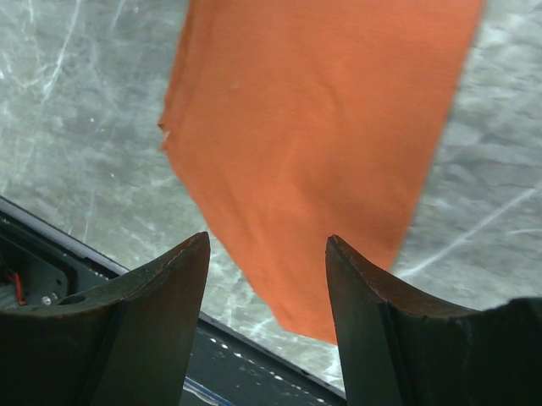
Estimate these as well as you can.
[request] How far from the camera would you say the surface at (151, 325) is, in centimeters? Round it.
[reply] Approx. 8 cm
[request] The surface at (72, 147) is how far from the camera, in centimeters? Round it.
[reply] Approx. 27 cm
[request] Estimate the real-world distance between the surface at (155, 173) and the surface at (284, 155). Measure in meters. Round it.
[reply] Approx. 0.11 m
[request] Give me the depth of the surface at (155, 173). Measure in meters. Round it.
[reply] Approx. 0.25 m
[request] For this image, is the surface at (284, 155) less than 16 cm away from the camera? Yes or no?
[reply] No
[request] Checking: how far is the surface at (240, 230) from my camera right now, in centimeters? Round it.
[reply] Approx. 24 cm
